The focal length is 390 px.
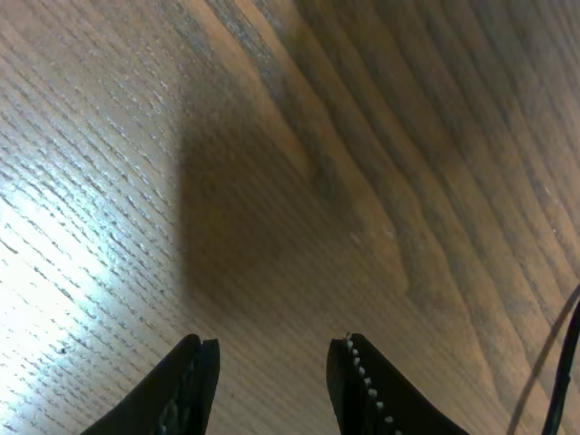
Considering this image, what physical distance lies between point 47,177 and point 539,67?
0.168 m

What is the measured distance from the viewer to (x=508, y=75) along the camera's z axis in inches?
5.54

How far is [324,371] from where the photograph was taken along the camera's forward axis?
0.151 meters

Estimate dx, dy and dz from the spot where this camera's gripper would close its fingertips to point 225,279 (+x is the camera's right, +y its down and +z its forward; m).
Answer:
(-0.017, -0.013, 0.037)

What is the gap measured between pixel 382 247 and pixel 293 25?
0.080m

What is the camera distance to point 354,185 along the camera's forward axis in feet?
0.445

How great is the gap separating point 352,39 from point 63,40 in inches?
3.30

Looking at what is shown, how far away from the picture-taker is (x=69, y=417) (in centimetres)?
13.0

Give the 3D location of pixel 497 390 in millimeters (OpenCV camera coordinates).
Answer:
(93, 78, 178)

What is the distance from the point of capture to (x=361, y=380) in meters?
0.074

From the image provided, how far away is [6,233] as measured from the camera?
11.1 cm

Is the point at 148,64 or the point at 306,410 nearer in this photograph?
the point at 148,64

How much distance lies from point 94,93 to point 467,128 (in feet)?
0.403

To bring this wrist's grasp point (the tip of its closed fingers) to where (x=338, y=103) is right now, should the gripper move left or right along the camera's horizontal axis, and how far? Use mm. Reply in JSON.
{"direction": "right", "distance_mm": 20}

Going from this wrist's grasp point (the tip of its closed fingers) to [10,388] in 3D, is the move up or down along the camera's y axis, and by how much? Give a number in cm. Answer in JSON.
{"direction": "down", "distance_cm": 2.2}

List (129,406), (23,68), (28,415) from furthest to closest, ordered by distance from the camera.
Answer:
(28,415)
(23,68)
(129,406)

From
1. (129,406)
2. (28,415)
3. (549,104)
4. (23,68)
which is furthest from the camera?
(549,104)

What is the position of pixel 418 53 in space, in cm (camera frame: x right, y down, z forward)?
(4.2, -5.4, 13.0)

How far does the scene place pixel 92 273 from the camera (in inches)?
4.73

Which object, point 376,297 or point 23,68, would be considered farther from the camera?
point 376,297

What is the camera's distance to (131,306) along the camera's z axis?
4.96 inches

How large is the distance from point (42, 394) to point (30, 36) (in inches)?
4.34

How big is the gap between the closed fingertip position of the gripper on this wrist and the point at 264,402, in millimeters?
65

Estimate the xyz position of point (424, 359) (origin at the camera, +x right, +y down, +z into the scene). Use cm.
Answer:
(5.5, 5.8, 16.3)

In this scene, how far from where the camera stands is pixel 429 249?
150 millimetres

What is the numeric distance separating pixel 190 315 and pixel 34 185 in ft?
0.205

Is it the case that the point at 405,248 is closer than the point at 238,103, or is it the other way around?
the point at 238,103
